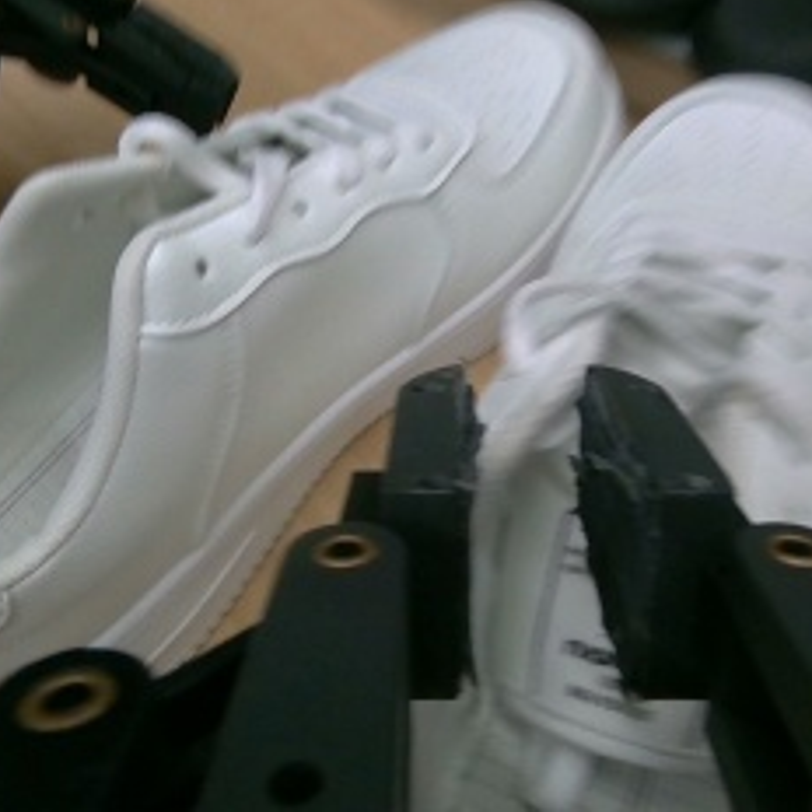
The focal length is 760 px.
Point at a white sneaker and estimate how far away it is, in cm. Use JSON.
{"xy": [232, 278], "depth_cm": 16.8}
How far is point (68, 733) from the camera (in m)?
0.054
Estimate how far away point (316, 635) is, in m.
0.060
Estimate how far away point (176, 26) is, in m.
0.253
